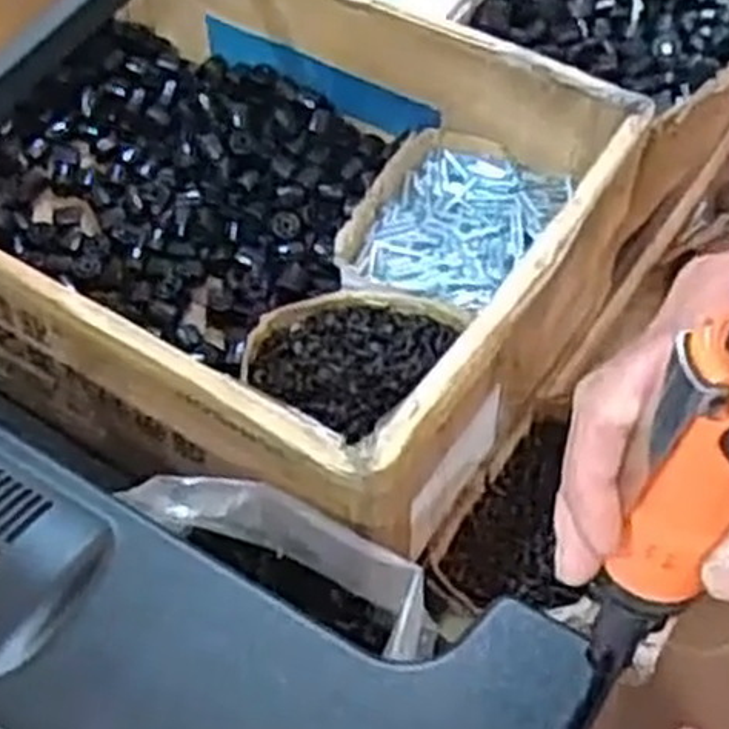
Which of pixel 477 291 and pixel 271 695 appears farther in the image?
pixel 477 291

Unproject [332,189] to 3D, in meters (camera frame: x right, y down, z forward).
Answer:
(-0.025, -0.137, 0.924)

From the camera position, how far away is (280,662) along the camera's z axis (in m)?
0.494

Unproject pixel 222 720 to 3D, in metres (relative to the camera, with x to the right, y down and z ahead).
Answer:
(-0.058, 0.145, 0.480)

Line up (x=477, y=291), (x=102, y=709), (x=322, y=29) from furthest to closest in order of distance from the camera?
(x=322, y=29), (x=477, y=291), (x=102, y=709)

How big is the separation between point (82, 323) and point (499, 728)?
0.336m

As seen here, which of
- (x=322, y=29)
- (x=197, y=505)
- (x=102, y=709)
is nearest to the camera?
(x=102, y=709)

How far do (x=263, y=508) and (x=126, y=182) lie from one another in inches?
16.33

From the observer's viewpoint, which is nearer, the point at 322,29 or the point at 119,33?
the point at 322,29

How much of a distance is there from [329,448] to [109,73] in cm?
52.9

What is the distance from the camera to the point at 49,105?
0.989 metres

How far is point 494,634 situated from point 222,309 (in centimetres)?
44.0

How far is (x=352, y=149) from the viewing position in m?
0.941

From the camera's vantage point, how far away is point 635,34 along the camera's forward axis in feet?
3.393

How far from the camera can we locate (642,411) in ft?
1.209

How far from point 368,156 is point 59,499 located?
19.28 inches

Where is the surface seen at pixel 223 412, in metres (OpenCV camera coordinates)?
(-0.078, 0.027, 0.647)

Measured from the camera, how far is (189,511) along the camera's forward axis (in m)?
0.637

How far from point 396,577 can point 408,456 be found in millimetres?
65

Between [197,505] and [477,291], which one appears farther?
[477,291]

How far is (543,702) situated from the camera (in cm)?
48.6

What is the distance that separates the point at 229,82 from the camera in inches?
38.31

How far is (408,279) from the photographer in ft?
2.743
